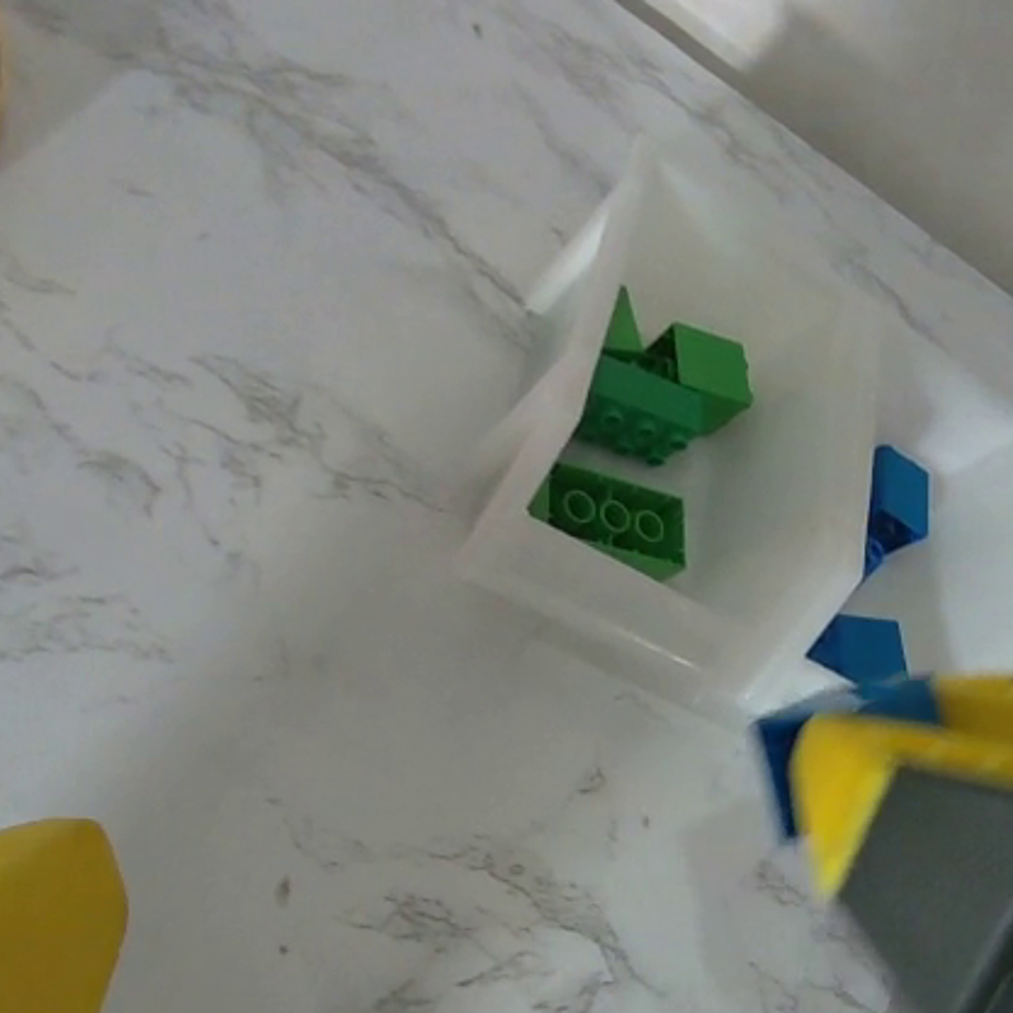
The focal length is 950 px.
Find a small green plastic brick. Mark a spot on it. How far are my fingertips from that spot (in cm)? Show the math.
Where the fingertips would meet: pixel (596, 875), depth ≈ 9.5 cm
Small green plastic brick: pixel (642, 414), depth ≈ 38.1 cm
Forward = object depth - fingertip depth = 38.1 - 9.5 = 28.6 cm
Right of the fingertips ≈ 2.1 cm
Down from the fingertips ≈ -9.6 cm
Straight-line distance = √(forward² + right² + down²) = √(28.6² + 2.1² + (-9.6)²) = 30.2 cm
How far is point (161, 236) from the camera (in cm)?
33.1
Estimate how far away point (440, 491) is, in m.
0.36
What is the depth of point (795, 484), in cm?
37.2
